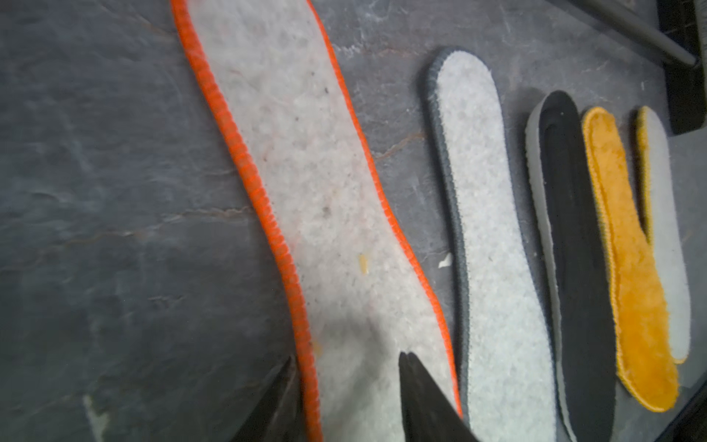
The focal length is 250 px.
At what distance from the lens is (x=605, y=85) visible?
0.731ft

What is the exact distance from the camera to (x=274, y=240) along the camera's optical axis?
0.092 metres

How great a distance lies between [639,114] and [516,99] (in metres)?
0.184

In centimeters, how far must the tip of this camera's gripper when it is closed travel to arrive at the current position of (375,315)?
2.0

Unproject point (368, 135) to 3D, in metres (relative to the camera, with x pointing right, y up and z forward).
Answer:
(0.008, 0.039, 0.117)

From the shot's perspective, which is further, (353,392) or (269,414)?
(353,392)

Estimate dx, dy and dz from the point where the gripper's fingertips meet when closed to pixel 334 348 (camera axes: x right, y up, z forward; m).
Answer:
(-0.007, 0.004, 0.002)

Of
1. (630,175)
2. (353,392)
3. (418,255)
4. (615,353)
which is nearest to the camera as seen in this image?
(353,392)

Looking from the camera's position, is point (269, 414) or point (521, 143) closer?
point (269, 414)

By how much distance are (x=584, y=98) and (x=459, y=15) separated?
14.4cm

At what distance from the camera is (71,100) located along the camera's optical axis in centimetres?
7.4

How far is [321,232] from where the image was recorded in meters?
0.099

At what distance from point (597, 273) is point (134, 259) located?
0.919 feet

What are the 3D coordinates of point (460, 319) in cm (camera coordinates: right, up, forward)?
(5.9, -4.9, 13.3)

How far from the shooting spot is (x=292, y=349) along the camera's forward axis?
97mm

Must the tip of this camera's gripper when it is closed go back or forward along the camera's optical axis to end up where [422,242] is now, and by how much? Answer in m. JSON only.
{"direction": "forward", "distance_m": 0.033}

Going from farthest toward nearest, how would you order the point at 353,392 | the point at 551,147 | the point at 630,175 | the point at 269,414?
the point at 630,175, the point at 551,147, the point at 353,392, the point at 269,414

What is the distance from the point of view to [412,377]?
81mm

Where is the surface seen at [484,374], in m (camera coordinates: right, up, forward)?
(0.072, -0.077, 0.134)

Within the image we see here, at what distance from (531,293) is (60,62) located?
0.235 m

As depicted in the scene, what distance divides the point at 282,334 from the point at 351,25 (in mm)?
132

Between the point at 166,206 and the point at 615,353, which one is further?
the point at 615,353

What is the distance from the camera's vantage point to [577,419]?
0.559ft

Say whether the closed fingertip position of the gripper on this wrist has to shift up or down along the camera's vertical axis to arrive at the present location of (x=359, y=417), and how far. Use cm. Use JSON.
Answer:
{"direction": "down", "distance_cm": 2.3}

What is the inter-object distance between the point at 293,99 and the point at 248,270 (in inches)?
2.53

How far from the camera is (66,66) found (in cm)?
7.4

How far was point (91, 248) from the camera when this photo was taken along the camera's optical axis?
2.93 inches
